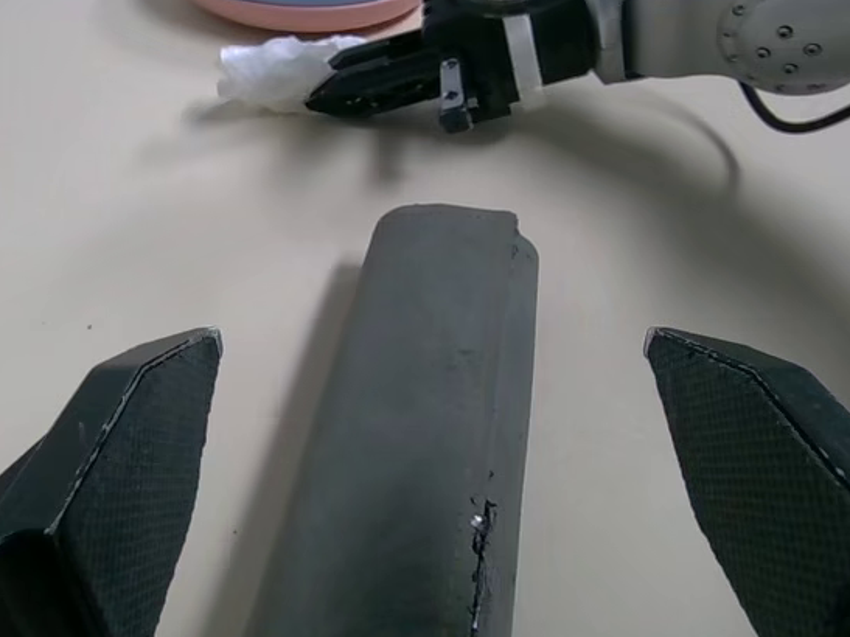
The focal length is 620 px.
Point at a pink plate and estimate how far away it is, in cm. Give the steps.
Pixel: (288, 13)
Endpoints: (193, 1), (411, 10)
Apparent size = √((411 - 193)² + (10 - 1)²) = 218 px
Actual size ≈ 13.6 cm
Depth = focal length × actual size / apparent size = 620 × 13.6 / 218 = 38.7 cm
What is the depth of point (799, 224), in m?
0.282
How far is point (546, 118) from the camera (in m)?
0.331
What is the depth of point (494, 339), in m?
0.183
